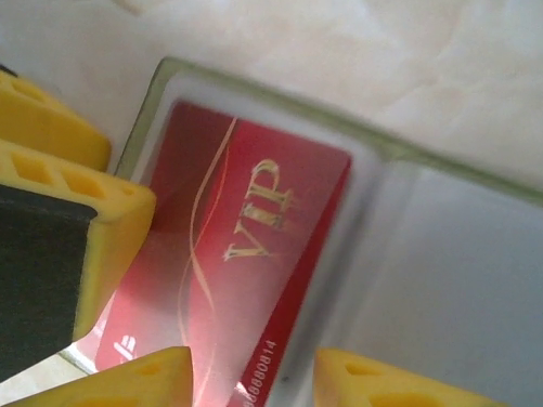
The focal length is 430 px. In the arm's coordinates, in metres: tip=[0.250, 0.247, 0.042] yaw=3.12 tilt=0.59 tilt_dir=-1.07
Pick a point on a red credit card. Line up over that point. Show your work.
Red credit card: at (216, 281)
Going straight down, the gripper lands at: (277, 345)
Gap right in the picture ≈ -0.017 m
Gap up in the picture ≈ 0.016 m
Picture right, in the arm's axes = (cos(yaw), sin(yaw)) = (cos(3.12), sin(3.12)) = (-1.000, 0.022)
Picture up, in the arm's axes = (-sin(yaw), cos(yaw)) = (-0.022, -1.000)
Move = gap right × picture right + gap up × picture up = -0.017 × (-1.000, 0.022) + 0.016 × (-0.022, -1.000) = (0.017, -0.016) m
Target = tip + move = (0.250, 0.247) + (0.017, -0.016) = (0.267, 0.231) m
Distance to move = √(0.017² + (-0.016)²) = 0.023 m
Lined up before the move (within 0.02 m)? 0.023 ≥ 0.02, so no
